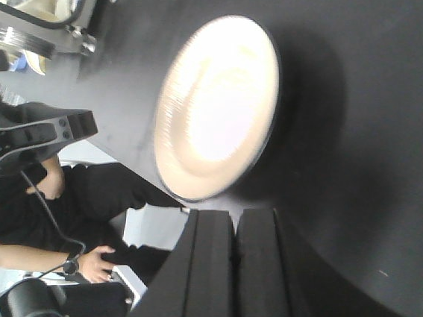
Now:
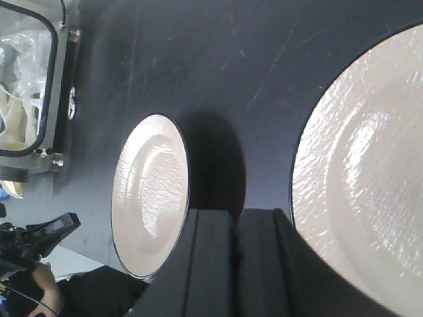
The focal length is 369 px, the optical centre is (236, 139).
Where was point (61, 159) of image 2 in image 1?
[93, 43]
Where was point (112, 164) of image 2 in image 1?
[156, 64]
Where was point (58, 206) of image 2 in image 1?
[82, 94]
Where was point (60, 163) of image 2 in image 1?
[91, 48]
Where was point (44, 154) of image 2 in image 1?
[77, 33]
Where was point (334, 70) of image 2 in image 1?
out of view
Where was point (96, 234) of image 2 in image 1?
[123, 135]
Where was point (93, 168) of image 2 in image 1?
[131, 63]
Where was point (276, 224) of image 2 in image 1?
on the gripper
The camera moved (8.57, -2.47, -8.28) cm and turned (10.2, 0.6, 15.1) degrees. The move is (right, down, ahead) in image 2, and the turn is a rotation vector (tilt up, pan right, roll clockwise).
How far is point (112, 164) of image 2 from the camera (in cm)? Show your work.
Same point in image 1: (156, 64)
Lens distortion: small
With the camera's turn undone = (156, 64) rotated by (-10.2, -0.6, -15.1) degrees = (145, 153)
Shift in x = 145 - 112 = 33 px
Pixels from centre = 145 - 236 = -91 px
Depth = (focal length × move right - pixels from centre × move ahead) / shift = (369 × 8.57 - (-91) × (-8.28)) / 33 = (3162.33 - 753.48) / 33 = 2408.85 / 33 = 73.0 cm
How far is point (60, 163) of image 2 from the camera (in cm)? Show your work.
Same point in image 1: (91, 48)
Lens distortion: small
With the camera's turn undone = (91, 48) rotated by (-10.2, -0.6, -15.1) degrees = (79, 155)
Shift in x = 79 - 60 = 19 px
Pixels from centre = 79 - 236 = -157 px
Depth = (focal length × move right - pixels from centre × move ahead) / shift = (369 × 8.57 - (-157) × (-8.28)) / 19 = (3162.33 - 1299.96) / 19 = 1862.37 / 19 = 98.0 cm
